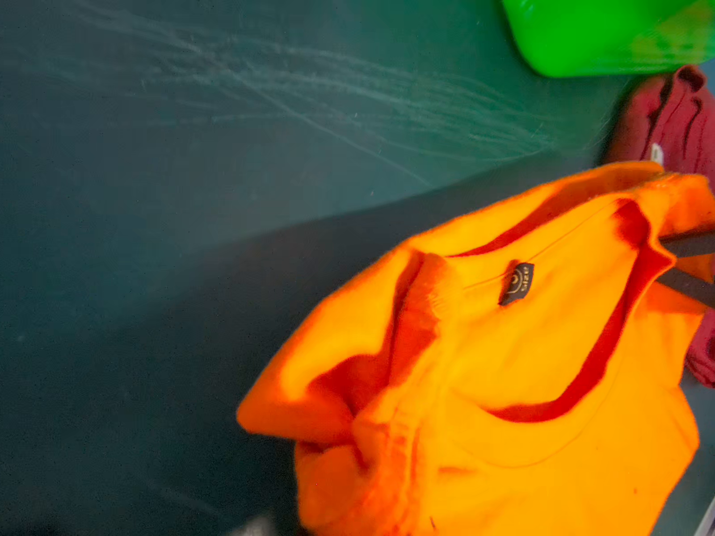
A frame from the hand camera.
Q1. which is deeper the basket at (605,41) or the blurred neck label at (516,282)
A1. basket

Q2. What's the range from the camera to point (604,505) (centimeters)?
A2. 18.0

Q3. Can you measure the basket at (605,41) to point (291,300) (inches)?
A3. 9.5

